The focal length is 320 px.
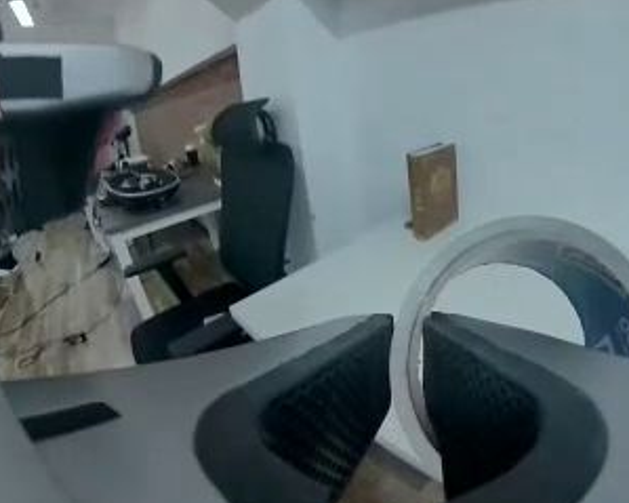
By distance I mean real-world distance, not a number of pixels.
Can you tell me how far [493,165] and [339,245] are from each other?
0.65m

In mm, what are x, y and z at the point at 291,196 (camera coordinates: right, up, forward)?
(-71, 158, 956)

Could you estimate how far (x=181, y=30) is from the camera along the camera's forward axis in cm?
169.8

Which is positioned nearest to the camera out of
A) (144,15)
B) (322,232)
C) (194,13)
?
(322,232)

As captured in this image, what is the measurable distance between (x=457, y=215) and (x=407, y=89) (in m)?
0.40

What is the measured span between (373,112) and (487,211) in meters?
0.48

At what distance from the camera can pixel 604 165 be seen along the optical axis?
0.48 meters

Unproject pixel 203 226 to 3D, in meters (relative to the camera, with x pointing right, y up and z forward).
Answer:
(-1.046, 0.206, 3.103)

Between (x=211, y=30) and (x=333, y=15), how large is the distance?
827 millimetres

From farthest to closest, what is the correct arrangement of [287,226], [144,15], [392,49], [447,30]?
[144,15] > [287,226] > [392,49] > [447,30]

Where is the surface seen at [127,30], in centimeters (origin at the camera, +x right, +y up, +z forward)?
(-236.9, 231.5, 309.1)

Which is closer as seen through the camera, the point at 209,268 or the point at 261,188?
the point at 261,188

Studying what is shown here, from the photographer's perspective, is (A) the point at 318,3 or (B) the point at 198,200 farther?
(B) the point at 198,200

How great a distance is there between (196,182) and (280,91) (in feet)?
3.39

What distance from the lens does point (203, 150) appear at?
85.69 inches

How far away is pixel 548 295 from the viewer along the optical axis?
49.8 centimetres

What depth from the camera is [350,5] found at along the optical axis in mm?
827

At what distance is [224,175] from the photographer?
4.105 ft

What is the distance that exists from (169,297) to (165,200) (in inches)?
38.78

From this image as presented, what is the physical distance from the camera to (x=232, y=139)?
1.09m

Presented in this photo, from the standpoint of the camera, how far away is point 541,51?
1.542 ft

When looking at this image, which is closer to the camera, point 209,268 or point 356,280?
point 356,280

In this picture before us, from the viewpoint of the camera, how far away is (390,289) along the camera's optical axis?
2.142ft
